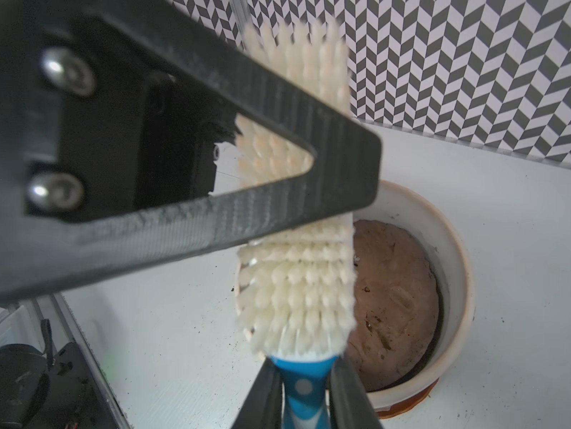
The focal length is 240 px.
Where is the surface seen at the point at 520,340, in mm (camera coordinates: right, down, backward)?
(282, 141, -277)

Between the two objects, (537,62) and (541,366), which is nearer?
(541,366)

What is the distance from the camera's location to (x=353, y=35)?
19.74 inches

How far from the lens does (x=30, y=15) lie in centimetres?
4.5

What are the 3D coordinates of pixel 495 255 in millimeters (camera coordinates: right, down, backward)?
(308, 56, -342)

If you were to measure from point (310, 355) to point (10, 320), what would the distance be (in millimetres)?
681

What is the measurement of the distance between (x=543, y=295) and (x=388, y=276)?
0.806 ft

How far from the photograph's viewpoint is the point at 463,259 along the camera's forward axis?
190 mm

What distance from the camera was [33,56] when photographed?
46 mm

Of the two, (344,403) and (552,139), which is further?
(552,139)

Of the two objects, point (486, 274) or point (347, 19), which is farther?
point (347, 19)

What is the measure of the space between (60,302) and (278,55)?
611mm

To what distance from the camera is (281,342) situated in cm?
6.9

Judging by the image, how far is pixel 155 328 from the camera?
39.0cm

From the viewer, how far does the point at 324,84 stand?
67 mm

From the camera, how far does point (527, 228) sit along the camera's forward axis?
35.7 centimetres

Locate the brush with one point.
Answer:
(295, 289)

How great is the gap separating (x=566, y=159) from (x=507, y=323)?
1.058ft
